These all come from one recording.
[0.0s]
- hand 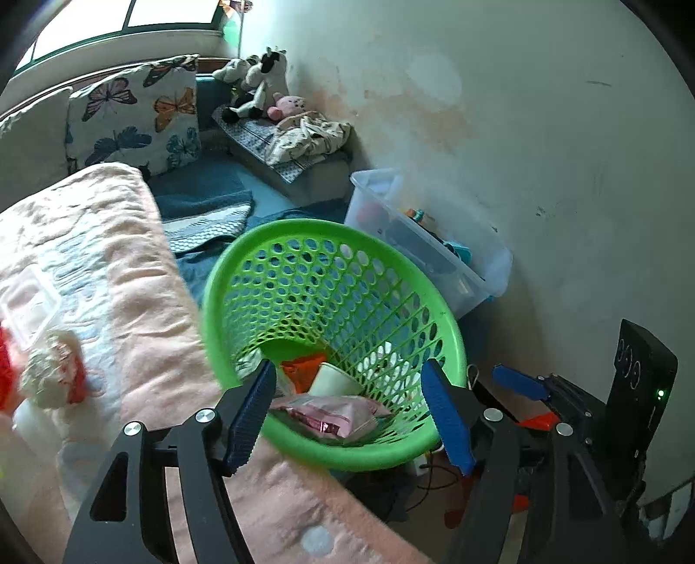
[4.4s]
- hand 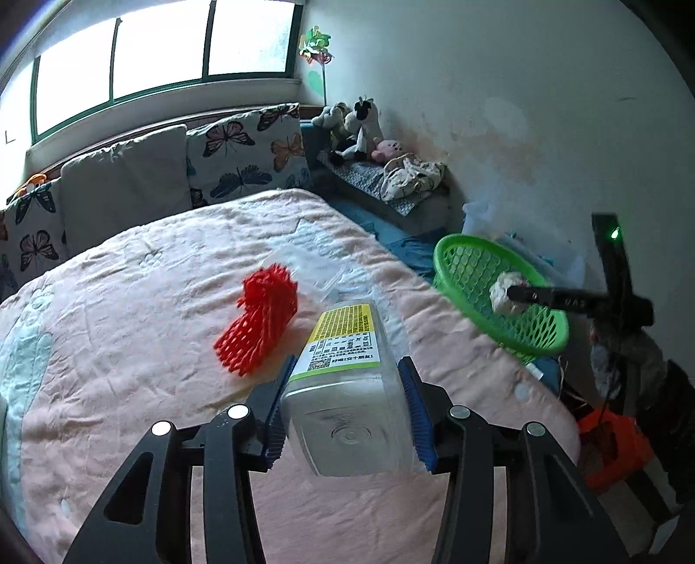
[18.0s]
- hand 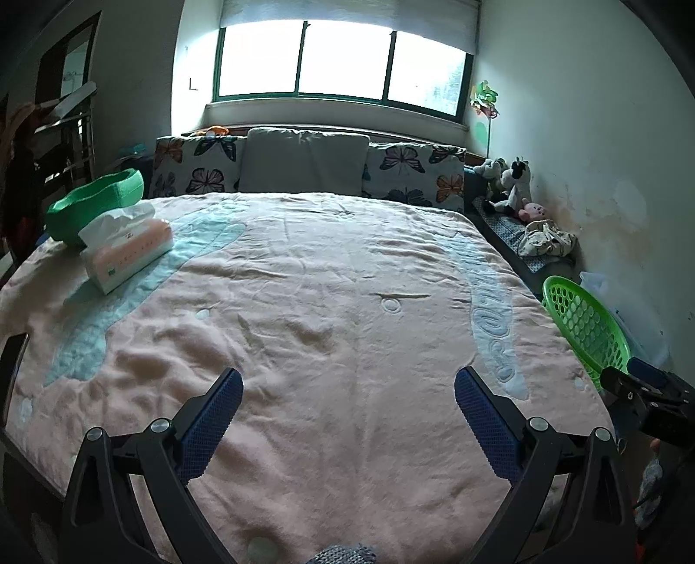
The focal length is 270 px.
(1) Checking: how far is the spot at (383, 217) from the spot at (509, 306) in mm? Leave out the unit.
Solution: 318
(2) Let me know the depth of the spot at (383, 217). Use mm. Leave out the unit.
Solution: 551
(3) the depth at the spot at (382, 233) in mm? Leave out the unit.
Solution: 485
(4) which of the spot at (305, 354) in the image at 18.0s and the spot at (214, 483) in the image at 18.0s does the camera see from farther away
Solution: spot at (305, 354) in the image at 18.0s
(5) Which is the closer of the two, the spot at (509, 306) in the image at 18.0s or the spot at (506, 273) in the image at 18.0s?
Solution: spot at (509, 306) in the image at 18.0s
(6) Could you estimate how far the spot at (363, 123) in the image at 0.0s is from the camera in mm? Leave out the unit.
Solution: 811
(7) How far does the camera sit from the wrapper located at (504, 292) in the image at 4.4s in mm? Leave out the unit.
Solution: 273
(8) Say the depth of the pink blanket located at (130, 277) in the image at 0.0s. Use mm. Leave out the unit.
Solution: 181
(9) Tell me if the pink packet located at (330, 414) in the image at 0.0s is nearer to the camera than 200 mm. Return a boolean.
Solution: false
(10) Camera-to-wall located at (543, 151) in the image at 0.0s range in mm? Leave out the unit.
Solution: 500
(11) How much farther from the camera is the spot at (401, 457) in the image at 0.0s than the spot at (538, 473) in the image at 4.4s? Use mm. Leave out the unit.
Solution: 127
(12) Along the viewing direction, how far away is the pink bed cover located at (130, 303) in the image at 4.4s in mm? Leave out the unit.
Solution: 253
